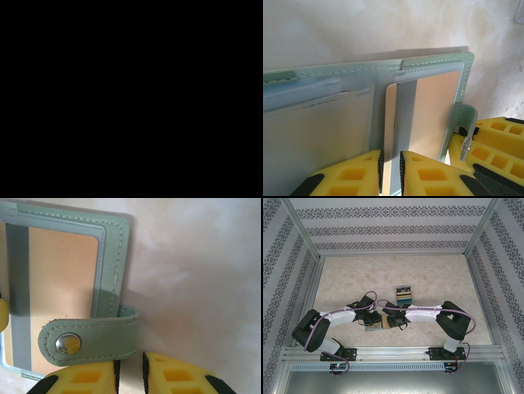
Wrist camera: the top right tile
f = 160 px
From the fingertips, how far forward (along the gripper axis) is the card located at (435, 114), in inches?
1 in from the fingertips.

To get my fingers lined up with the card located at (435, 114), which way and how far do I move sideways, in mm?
Just about 29 mm right.

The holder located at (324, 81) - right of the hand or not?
No.

